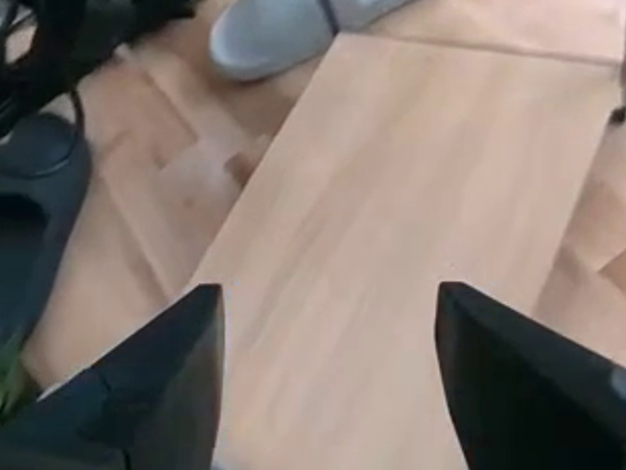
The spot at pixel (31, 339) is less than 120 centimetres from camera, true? Yes.
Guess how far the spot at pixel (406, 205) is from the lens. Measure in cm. 38.9 centimetres.
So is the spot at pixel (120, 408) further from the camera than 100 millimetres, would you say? No.
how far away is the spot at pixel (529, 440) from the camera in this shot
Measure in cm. 7.8 centimetres.
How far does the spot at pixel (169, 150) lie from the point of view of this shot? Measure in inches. 21.6 inches.
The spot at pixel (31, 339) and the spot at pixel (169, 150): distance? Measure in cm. 18.6 centimetres.
